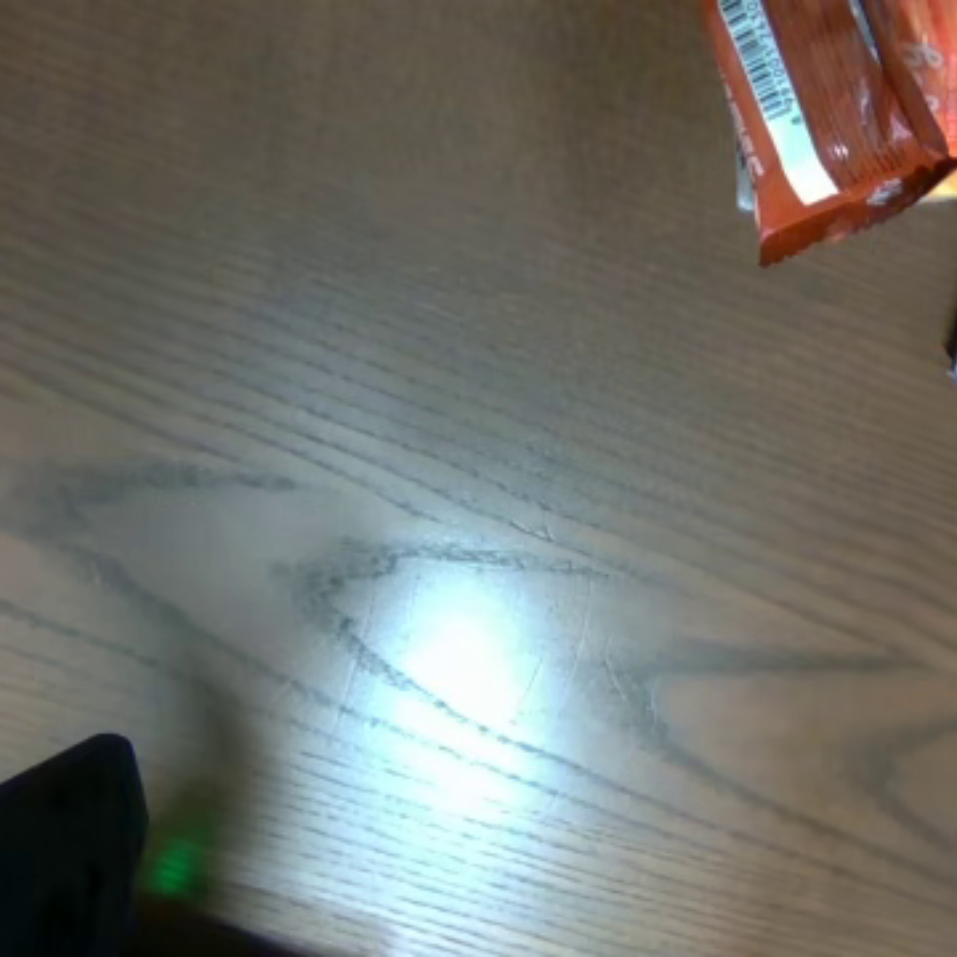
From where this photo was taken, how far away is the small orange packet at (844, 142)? About 20.2 centimeters.
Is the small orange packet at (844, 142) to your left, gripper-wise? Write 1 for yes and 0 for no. 0
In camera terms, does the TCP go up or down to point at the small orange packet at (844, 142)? Up.
